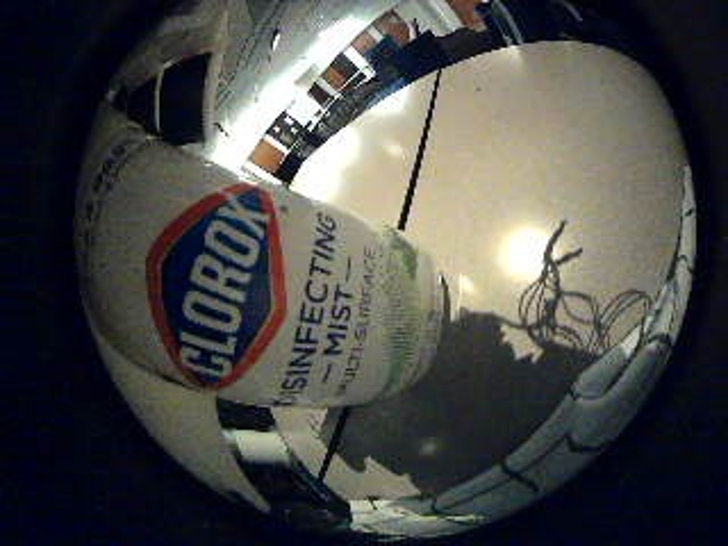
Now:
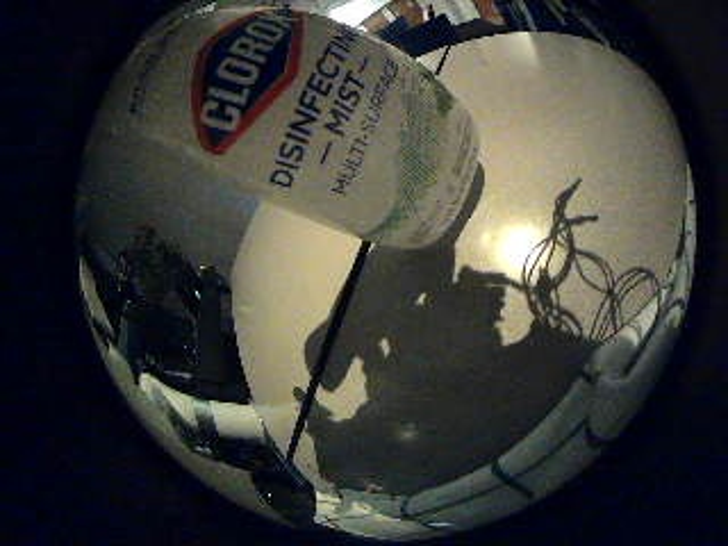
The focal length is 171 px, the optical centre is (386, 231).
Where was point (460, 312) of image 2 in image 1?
[467, 345]
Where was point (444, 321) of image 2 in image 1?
[454, 353]
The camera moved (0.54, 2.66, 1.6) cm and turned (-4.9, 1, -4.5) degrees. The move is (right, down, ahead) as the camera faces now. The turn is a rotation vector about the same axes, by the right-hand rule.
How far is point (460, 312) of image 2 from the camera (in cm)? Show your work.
Match in image 1: (467, 345)
Lens distortion: too large to triangulate
Depth by eye ≈ 8.4 cm
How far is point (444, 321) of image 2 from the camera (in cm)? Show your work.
Match in image 1: (454, 353)
Lens distortion: too large to triangulate
Depth by eye ≈ 8.6 cm
